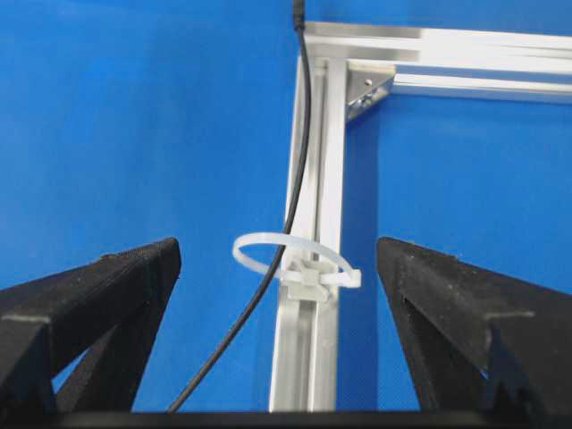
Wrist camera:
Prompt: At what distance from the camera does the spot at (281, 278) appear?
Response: 273 mm

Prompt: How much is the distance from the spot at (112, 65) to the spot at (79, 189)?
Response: 92 mm

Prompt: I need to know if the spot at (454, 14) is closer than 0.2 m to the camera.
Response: no

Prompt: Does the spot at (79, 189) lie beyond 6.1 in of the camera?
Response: yes

